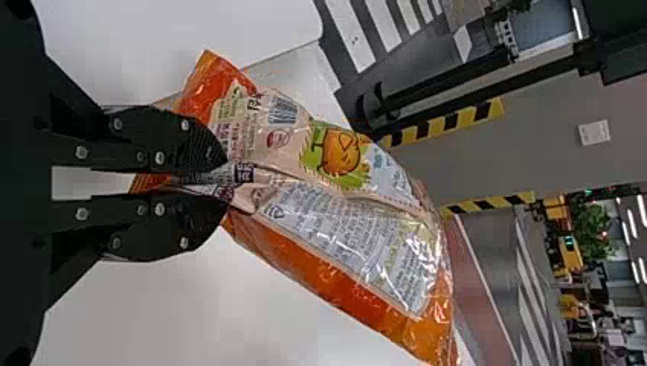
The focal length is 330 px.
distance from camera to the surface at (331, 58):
207.6cm
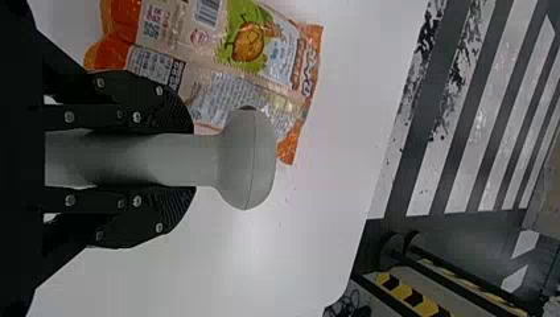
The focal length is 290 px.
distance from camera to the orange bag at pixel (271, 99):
29.2cm
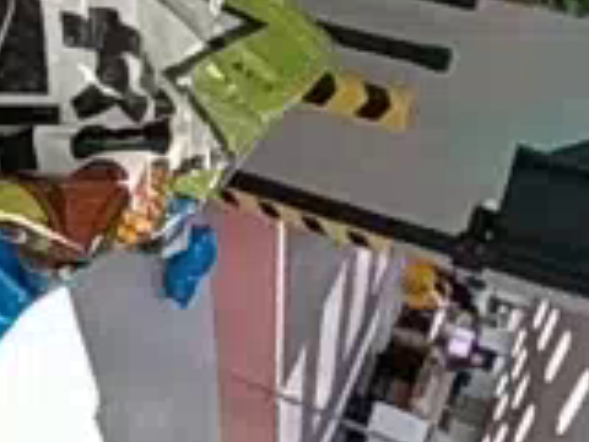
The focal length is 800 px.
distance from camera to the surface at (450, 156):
279.6cm
